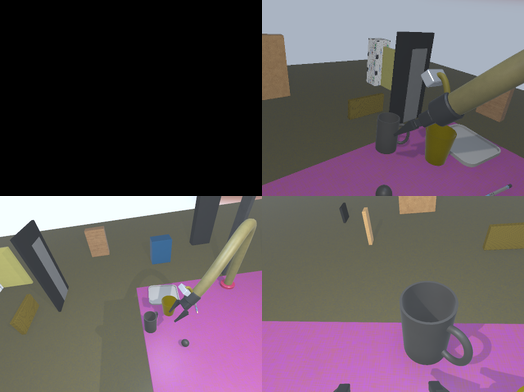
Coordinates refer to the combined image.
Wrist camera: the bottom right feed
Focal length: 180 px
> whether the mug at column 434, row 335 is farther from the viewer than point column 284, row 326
No.
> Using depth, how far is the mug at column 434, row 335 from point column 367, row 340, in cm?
The vector from the mug at column 434, row 335 to point column 367, row 340 has a length of 14.4 centimeters.
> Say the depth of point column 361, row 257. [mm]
In camera coordinates, point column 361, row 257 has a depth of 2036 millimeters.
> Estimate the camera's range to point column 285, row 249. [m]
Point column 285, row 249 sits 2.351 meters from the camera.
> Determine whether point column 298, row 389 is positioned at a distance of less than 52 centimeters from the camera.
Yes.
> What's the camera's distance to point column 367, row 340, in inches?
The z-distance from the camera to point column 367, row 340 is 12.4 inches.
